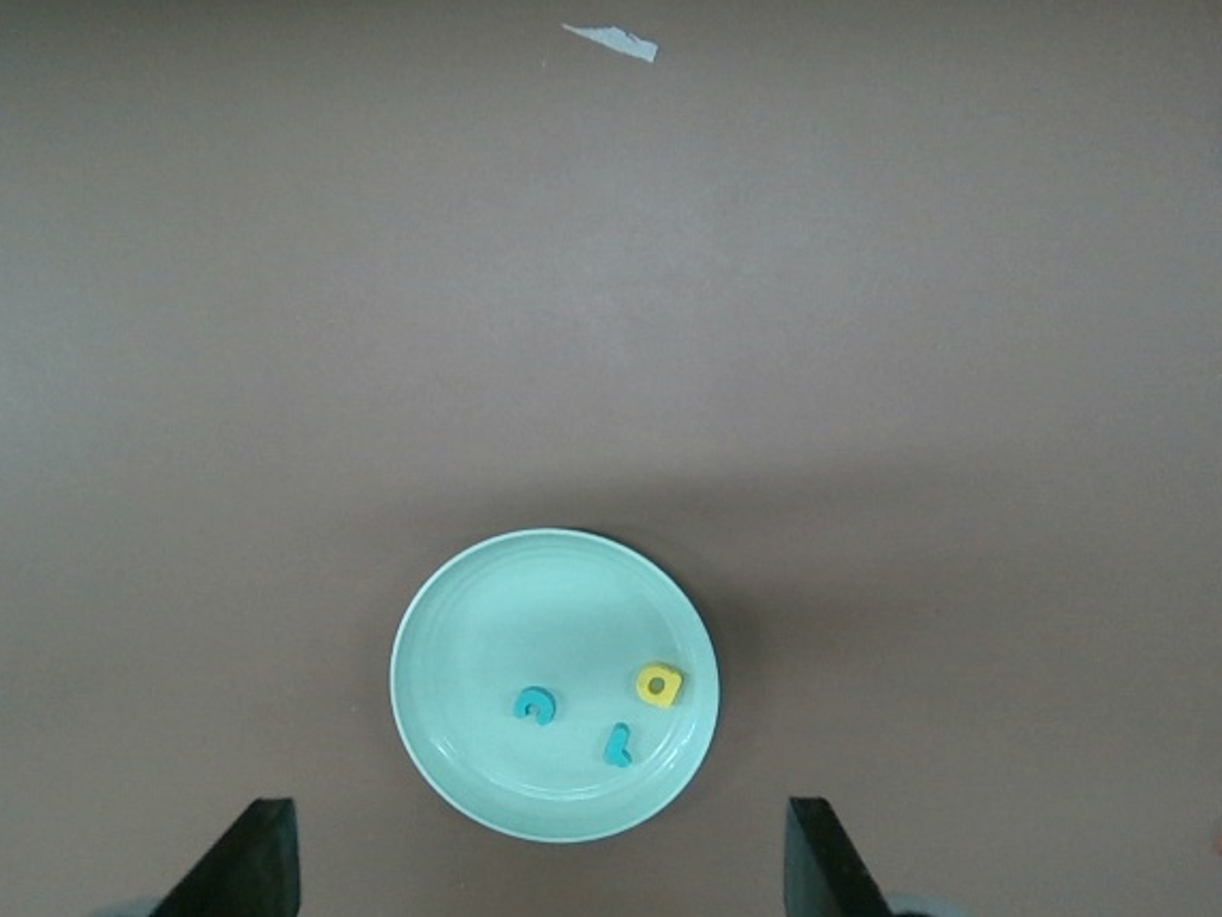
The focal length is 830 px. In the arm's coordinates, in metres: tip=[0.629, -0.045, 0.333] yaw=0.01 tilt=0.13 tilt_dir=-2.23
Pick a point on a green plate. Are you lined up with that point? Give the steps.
Green plate: at (558, 612)
Where the gripper would land: (625, 499)
Gap right in the image ≈ -0.042 m
Gap up in the image ≈ -0.070 m
Image right, in the arm's axes = (cos(yaw), sin(yaw)) = (cos(0.01), sin(0.01)) = (1.000, 0.010)
Image up, in the arm's axes = (-sin(yaw), cos(yaw)) = (-0.010, 1.000)
Move = gap right * image right + gap up * image up = -0.042 * (1.000, 0.010) + (-0.070) * (-0.010, 1.000) = (-0.041, -0.070) m
New position = tip + move = (0.629, -0.045) + (-0.041, -0.070) = (0.588, -0.115) m
Length of the move = sqrt((-0.041)^2 + (-0.070)^2) = 0.081 m
Lined up (within 0.02 m)? 0.081 >= 0.02, so no
